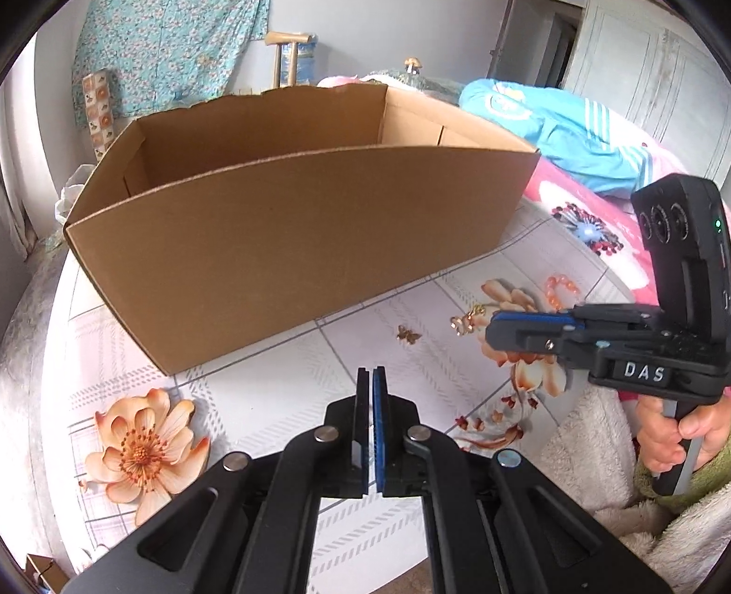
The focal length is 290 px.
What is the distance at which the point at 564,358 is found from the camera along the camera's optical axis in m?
0.128

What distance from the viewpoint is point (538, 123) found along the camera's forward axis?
544mm

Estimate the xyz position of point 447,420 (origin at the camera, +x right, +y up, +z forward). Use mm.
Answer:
(52, -79, 166)

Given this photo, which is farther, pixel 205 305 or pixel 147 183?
pixel 147 183

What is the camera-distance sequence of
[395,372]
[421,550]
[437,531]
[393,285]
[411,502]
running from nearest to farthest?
[437,531] → [421,550] → [411,502] → [395,372] → [393,285]

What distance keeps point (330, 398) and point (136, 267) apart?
13.1 cm

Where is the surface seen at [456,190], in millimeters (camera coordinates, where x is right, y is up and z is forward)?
(61, 72, 176)

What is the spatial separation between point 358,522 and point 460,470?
0.330 ft

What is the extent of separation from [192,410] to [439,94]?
41.20 inches

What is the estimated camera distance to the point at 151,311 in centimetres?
11.4

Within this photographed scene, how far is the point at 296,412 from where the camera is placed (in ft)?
0.522

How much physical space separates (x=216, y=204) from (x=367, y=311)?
140 mm

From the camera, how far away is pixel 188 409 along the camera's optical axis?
0.475 ft

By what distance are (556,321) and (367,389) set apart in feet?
0.388

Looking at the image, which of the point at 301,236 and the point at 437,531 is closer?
the point at 437,531

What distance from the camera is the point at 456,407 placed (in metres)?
0.173

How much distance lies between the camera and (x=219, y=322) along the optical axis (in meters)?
0.150

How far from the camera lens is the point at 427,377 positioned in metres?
0.185

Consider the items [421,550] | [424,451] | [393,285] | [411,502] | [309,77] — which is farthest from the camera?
[309,77]

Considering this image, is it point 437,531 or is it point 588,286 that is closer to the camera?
point 437,531

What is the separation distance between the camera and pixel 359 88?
297 mm

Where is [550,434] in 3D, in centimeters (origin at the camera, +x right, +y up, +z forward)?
(13.6, -9.9, 16.1)

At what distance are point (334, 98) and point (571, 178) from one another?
58.0cm
